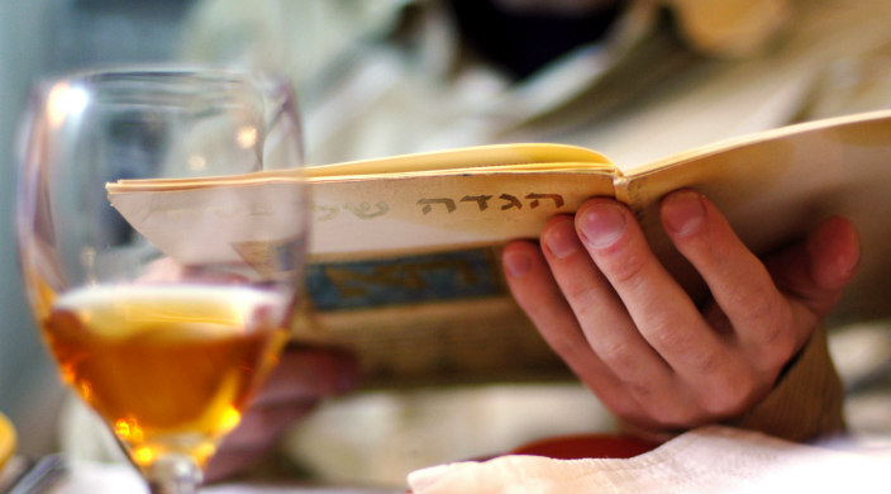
For the surface at (719, 403) versus the wine glass rim @ (162, 74), closer to the camera is the wine glass rim @ (162, 74).
From the wine glass rim @ (162, 74) to the surface at (606, 183) it is 13 centimeters.
The straight-line distance between the surface at (475, 199) and the surface at (753, 351) is 11 centimeters.
The picture puts the surface at (475, 199) at a depth of 30 centimeters.
The surface at (753, 351) sits 33 centimeters from the camera.
Measured from the camera, the surface at (606, 183) is 29 centimeters away.
